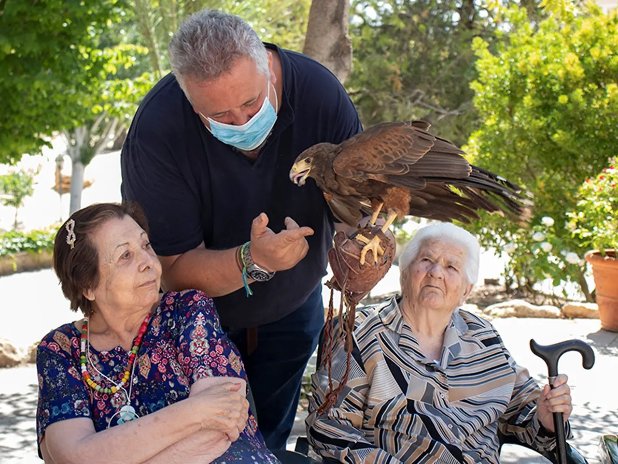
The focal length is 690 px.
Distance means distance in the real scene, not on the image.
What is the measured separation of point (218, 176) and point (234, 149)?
0.12 meters

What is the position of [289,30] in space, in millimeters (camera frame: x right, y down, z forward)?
(-365, -3745, 12779)

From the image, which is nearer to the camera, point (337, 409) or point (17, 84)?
point (337, 409)

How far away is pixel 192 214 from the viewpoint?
2404 millimetres

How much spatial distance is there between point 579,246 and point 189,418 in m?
5.46

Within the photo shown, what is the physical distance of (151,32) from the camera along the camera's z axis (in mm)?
9589

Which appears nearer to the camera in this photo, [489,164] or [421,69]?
[489,164]

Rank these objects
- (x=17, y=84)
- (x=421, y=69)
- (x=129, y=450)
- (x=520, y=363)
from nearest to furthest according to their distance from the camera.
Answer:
(x=129, y=450) → (x=520, y=363) → (x=17, y=84) → (x=421, y=69)

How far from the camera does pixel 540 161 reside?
7440mm

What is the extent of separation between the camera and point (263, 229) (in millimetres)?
2111

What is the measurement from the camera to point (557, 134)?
6.90 metres

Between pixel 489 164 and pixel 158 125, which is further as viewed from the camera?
pixel 489 164

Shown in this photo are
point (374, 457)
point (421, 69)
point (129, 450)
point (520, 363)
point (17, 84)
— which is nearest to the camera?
point (129, 450)

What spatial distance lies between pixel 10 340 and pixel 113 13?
3.64 metres

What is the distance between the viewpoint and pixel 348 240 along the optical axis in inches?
78.7

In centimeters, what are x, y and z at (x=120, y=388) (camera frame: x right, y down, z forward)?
(-57, 48, 209)

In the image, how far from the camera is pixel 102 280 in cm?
213

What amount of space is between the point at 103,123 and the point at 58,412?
57.2 ft

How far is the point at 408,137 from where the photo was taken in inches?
81.0

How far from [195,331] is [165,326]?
0.41 ft

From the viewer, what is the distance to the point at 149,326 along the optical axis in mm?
2189

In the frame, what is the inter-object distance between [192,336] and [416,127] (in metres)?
0.94

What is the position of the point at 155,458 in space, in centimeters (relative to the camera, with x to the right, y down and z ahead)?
(-42, 63, 190)
